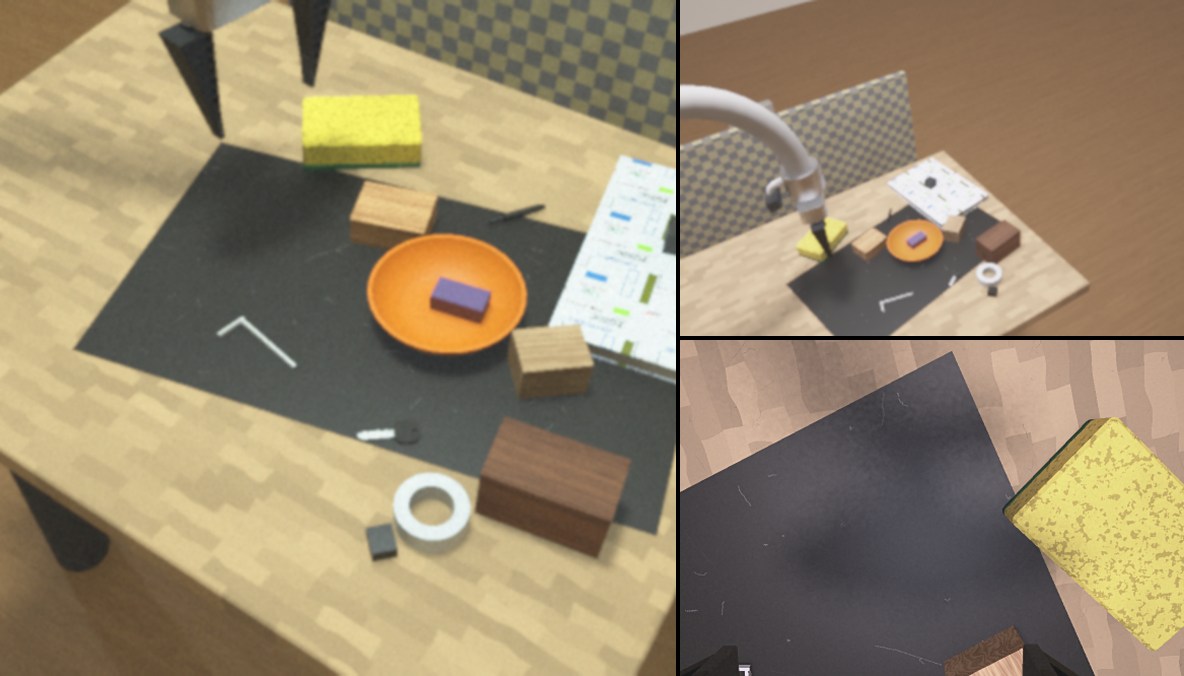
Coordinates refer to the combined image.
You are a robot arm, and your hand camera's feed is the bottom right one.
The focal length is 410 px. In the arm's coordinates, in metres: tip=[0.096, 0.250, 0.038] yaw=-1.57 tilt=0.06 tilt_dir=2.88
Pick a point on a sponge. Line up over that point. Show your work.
Sponge: pixel (1128, 531)
Where the gripper would land: (902, 555)
Error right in the picture ≈ 0.118 m
Error up in the picture ≈ 0.021 m
Picture right, in the arm's axes = (cos(yaw), sin(yaw)) = (cos(-1.57), sin(-1.57)) = (0.001, -1.000)
Picture up, in the arm's axes = (-sin(yaw), cos(yaw)) = (1.000, 0.001)
Move = error right × picture right + error up × picture up = 0.118 × (0.001, -1.000) + 0.021 × (1.000, 0.001) = (0.021, -0.118) m
New position = tip + move = (0.096, 0.250) + (0.021, -0.118) = (0.117, 0.132) m
Length of the move = √(0.021² + (-0.118)²) = 0.120 m
Lined up before the move (within 0.02 m)? 0.120 ≥ 0.02, so no
